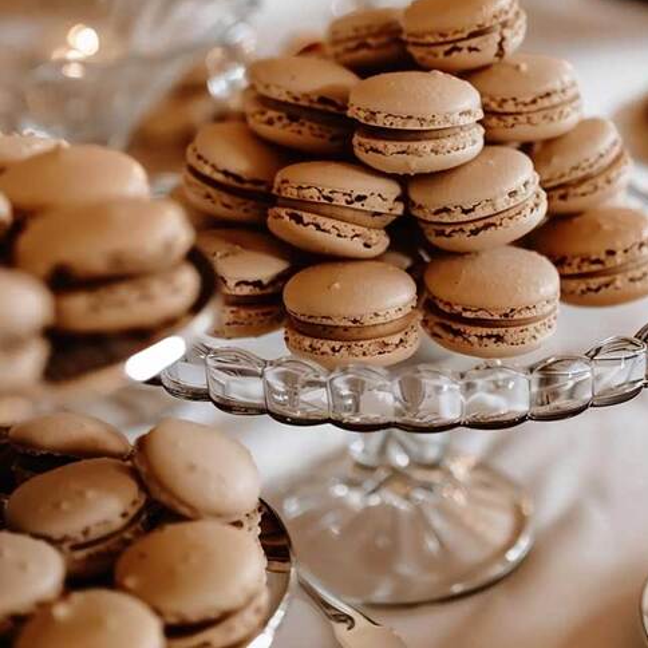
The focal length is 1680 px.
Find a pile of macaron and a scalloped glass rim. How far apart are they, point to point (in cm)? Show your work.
Pile of macaron: at (418, 189), depth ≈ 55.8 cm
Scalloped glass rim: at (482, 380), depth ≈ 51.9 cm
Gap across the image ≈ 6.4 cm
Depth gap = 55.8 − 51.9 = 3.9 cm
Straight-line distance = √(gap across the image² + depth gap²) = √(6.4² + 3.9²) = 7.5 cm
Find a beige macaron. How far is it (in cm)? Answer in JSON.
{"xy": [113, 264], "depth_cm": 42.5}
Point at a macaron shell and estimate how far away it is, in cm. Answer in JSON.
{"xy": [105, 240], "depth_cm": 42.5}
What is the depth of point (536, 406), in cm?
52.8
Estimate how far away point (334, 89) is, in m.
0.57
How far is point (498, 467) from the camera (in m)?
0.68
